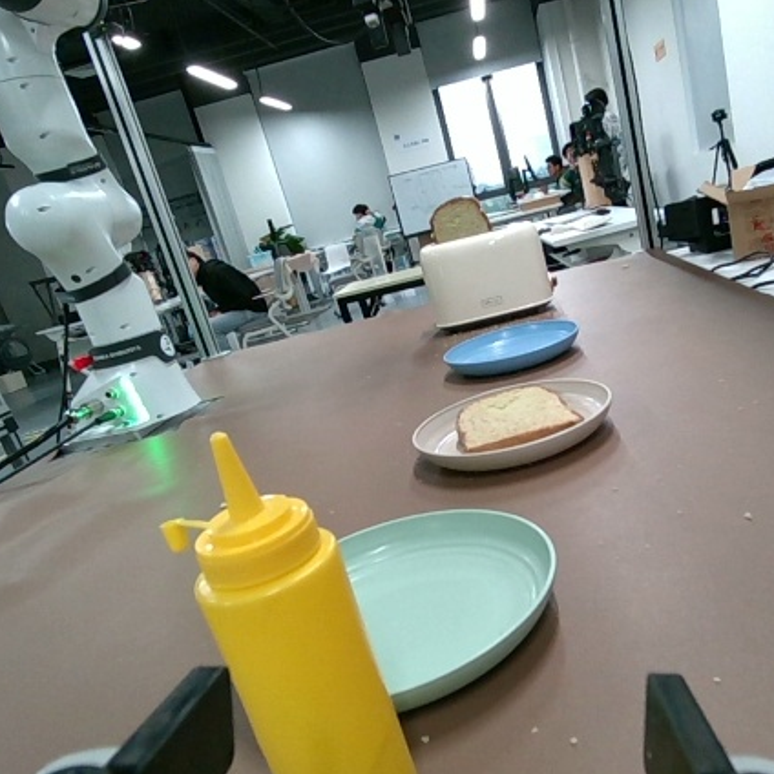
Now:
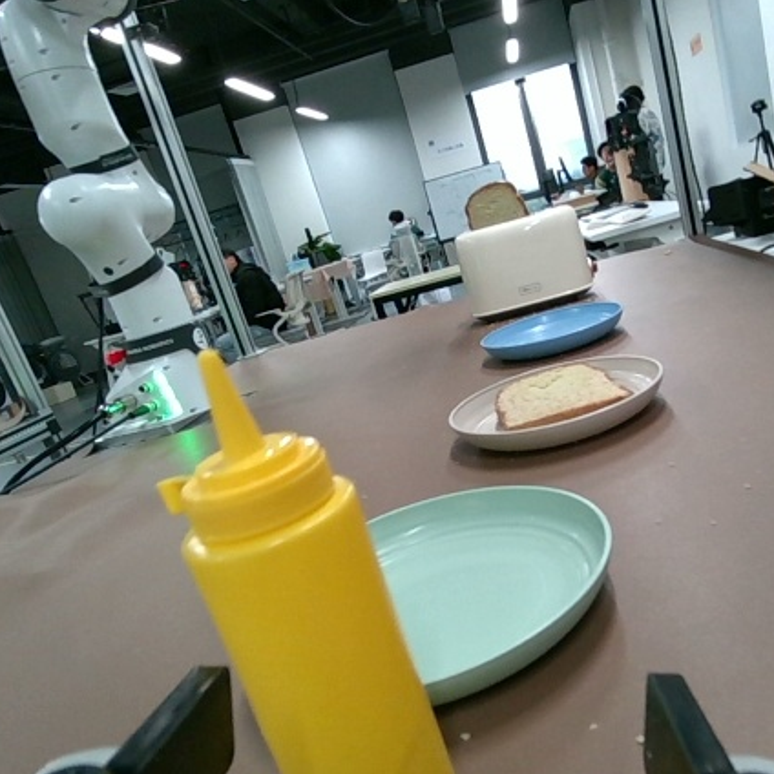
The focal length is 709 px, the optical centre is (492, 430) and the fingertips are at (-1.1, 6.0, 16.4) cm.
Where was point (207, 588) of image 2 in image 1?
[215, 627]
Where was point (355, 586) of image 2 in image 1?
[337, 623]
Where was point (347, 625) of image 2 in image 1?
[331, 654]
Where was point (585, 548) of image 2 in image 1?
[533, 569]
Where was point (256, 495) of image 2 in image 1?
[258, 553]
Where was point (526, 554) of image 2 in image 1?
[481, 572]
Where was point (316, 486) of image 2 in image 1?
[307, 542]
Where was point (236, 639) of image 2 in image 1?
[240, 669]
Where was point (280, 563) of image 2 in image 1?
[276, 607]
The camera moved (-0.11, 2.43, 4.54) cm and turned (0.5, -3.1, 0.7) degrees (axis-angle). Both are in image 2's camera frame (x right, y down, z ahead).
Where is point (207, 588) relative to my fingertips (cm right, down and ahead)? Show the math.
Match in image 1: (215, 627)
Lens distortion: small
Corrected for the turn = (215, 627) rotated by (-0.5, 3.1, -0.7) degrees = (260, 633)
Shift in x = 260 - 207 = 53 px
Pixels from centre = 260 - 492 = -232 px
Depth = (focal length × move right - pixels from centre × move ahead) / shift = (709 × (-0.11) - (-232) × 4.54) / 53 = (-77.99 - (-1053.28)) / 53 = 975.29 / 53 = 18.4 cm
Right of the camera = (x - centre x) × depth / focal length = (207 - 492) × 18.4 / 709 = -7.4 cm
Down from the camera = (y - centre y) × depth / focal length = (588 - 430) × 18.4 / 709 = 4.1 cm
Offset = (right, down, depth) - fingertips = (-7.4, 4.1, 18.4) - (-1.1, 6.0, 16.4) = (-6.3, -1.9, 2.0) cm
Is that point where the fingertips would close? no
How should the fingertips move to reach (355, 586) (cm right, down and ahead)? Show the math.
Match in image 1: (337, 623)
Lens distortion: small
Corrected for the turn = (337, 623) rotated by (-0.5, 3.1, -0.7) degrees = (379, 629)
Shift in y = 629 - 586 = 43 px
Pixels from centre = 629 - 430 = 199 px
Depth = (focal length × move down - pixels from centre × move ahead) / shift = (709 × 2.43 - 199 × 4.54) / 43 = (1722.87 - 903.46) / 43 = 819.41 / 43 = 19.1 cm
Right of the camera = (x - centre x) × depth / focal length = (355 - 492) × 19.1 / 709 = -3.7 cm
Down from the camera = (y - centre y) × depth / focal length = (586 - 430) × 19.1 / 709 = 4.2 cm
Offset = (right, down, depth) - fingertips = (-3.7, 4.2, 19.1) - (-1.1, 6.0, 16.4) = (-2.6, -1.8, 2.7) cm
Is that point where the fingertips would close? no
